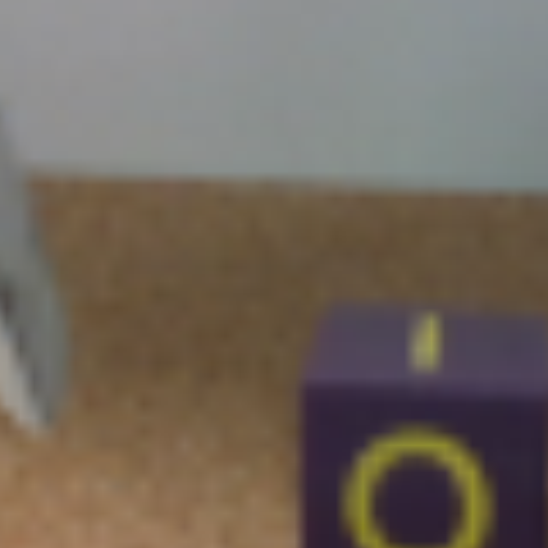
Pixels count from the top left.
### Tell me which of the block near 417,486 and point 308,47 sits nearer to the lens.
The block near 417,486

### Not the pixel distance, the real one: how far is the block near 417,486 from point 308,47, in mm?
270 millimetres

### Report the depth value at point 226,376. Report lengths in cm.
29.5 centimetres

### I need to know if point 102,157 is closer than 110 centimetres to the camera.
Yes

